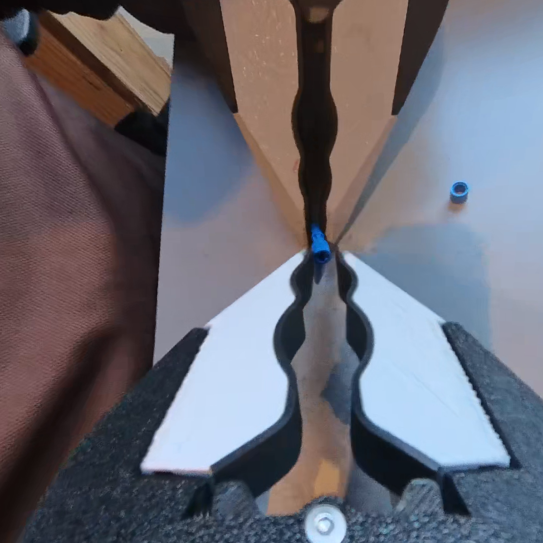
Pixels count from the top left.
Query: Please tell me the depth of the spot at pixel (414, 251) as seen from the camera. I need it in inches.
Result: Depth: 6.1 in.
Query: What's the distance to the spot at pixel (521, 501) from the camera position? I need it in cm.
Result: Maybe 5.0 cm.
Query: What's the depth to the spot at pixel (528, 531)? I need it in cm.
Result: The spot at pixel (528, 531) sits about 4.7 cm away.
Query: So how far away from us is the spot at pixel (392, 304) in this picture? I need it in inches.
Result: The depth is 3.9 in.
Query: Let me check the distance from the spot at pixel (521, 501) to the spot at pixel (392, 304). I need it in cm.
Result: It comes to 5.7 cm.
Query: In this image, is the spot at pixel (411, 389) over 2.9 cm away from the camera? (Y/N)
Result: Y
